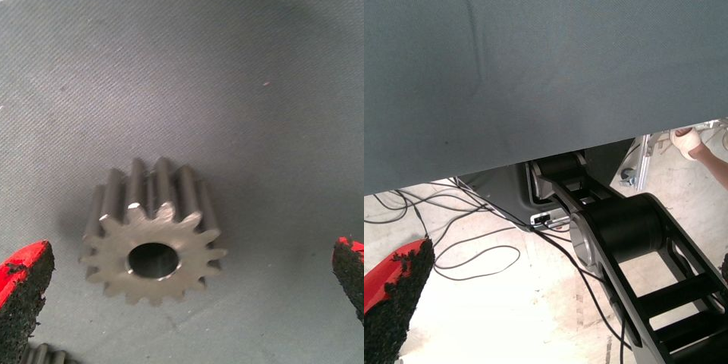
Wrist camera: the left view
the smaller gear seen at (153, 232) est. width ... 39 mm.
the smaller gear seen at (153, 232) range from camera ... 82 mm.
